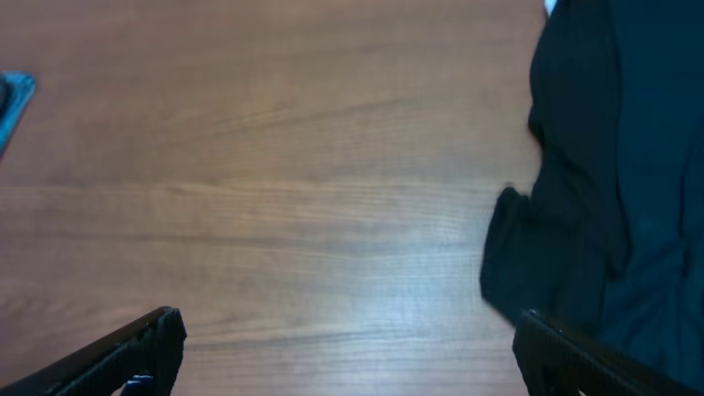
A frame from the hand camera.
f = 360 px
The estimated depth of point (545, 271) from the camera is 13.1 inches.
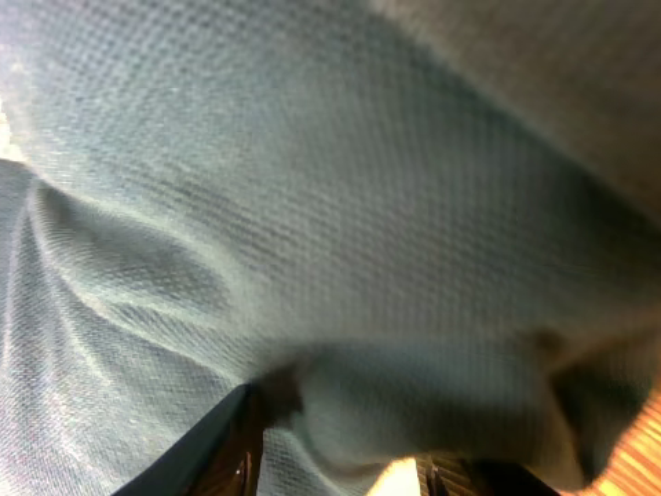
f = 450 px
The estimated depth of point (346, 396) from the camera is 3.5 inches.
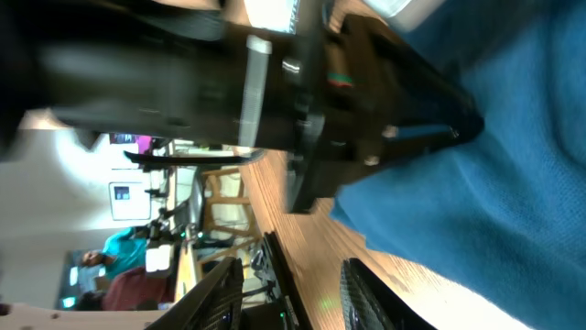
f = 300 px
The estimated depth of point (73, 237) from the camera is 138.4 inches.
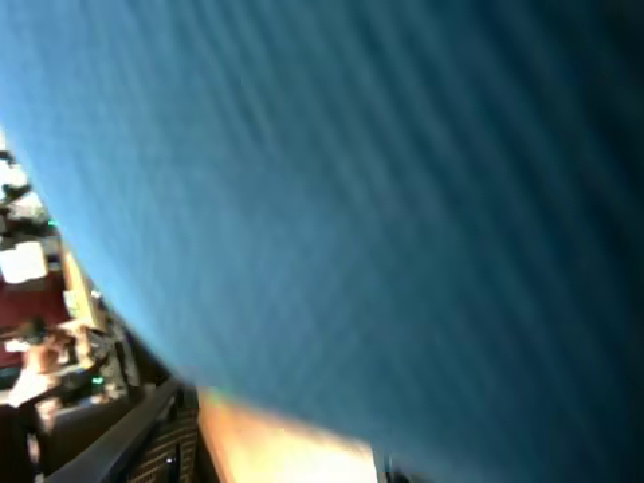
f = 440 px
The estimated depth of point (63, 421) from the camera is 10.8 inches.
